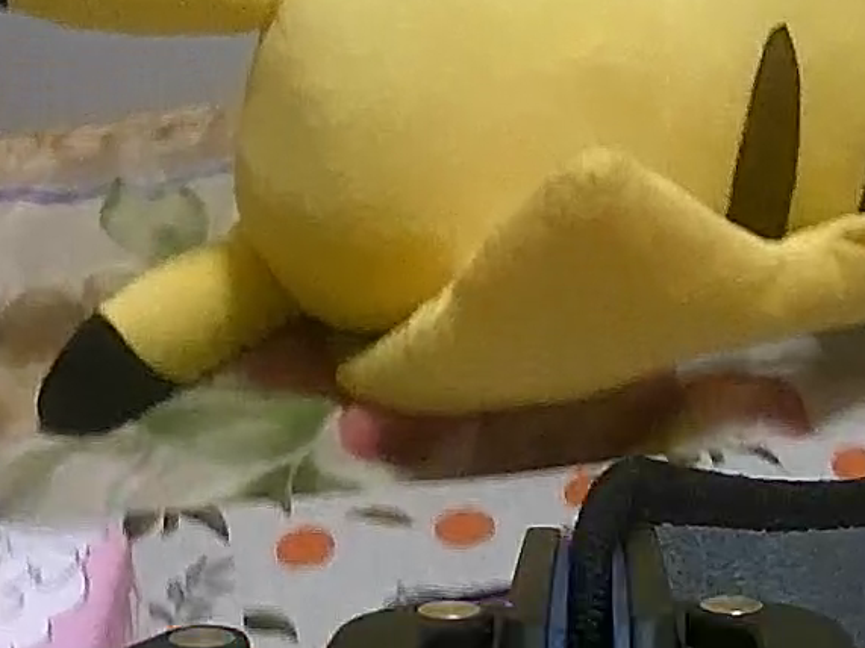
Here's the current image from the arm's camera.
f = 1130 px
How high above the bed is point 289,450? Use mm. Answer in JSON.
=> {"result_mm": 0}
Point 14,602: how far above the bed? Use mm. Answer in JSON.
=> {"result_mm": 86}
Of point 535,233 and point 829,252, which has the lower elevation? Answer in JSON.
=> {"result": "point 829,252"}
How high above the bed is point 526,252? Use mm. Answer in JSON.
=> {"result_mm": 108}
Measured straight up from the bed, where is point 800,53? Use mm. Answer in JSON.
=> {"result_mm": 137}
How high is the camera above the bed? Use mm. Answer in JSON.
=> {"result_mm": 298}
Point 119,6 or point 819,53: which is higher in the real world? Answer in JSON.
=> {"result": "point 119,6"}
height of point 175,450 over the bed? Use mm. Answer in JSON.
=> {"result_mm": 0}
